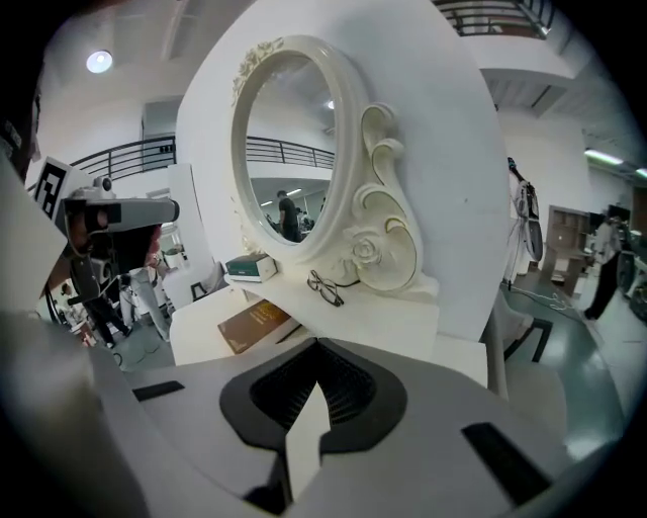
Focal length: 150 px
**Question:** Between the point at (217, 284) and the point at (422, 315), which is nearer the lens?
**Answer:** the point at (422, 315)

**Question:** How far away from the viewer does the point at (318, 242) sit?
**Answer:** ~33.2 cm

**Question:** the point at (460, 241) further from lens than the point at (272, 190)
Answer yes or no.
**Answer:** no

